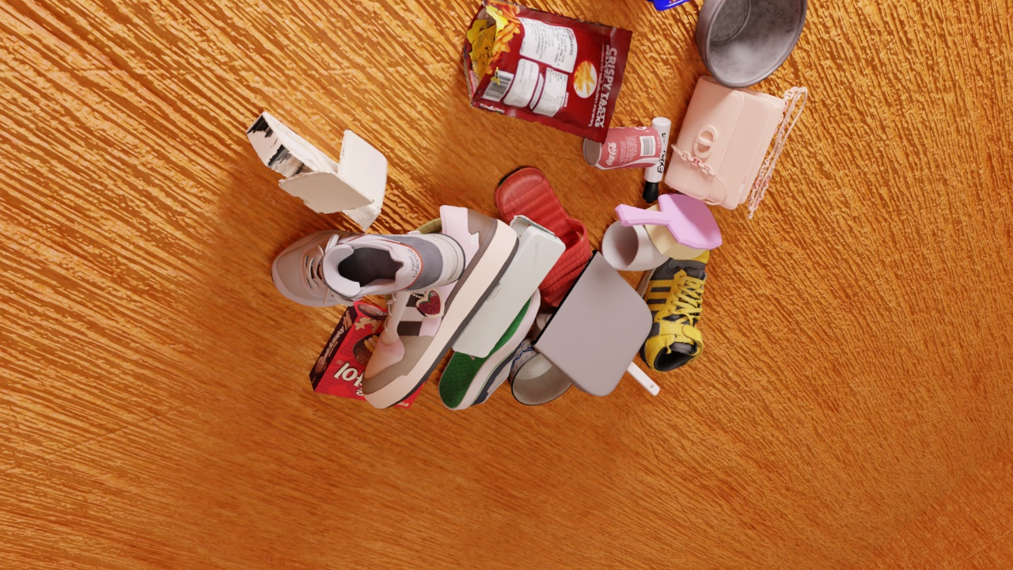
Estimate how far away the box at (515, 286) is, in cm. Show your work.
Opposite edges: (542, 226), (467, 354)
Real size across the line of sight ≈ 19.6 cm
Size in pixels = √((542 - 467)² + (354 - 226)²) = 148 px
Focal length ≈ 730 px
Distance from the camera = focal length · real size / size in pixels = 730 · 19.6 / 148 = 96.7 cm
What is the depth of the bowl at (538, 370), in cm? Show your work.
Opposite edges: (518, 349), (563, 393)
Real size across the line of sight ≈ 9.9 cm
Size in pixels = √((563 - 518)² + (393 - 349)²) = 63 px
Distance from the camera = focal length · real size / size in pixels = 730 · 9.9 / 63 = 114.7 cm
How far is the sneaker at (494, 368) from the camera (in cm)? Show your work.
Opposite edges: (440, 399), (540, 299)
Real size across the line of sight ≈ 20.6 cm
Size in pixels = √((540 - 440)² + (399 - 299)²) = 141 px
Distance from the camera = focal length · real size / size in pixels = 730 · 20.6 / 141 = 106.7 cm
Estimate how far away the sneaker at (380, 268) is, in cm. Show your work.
Opposite edges: (271, 267), (465, 267)
Real size across the line of sight ≈ 21.3 cm
Size in pixels = 465 - 271 = 194 px
Distance from the camera = focal length · real size / size in pixels = 730 · 21.3 / 194 = 80.1 cm
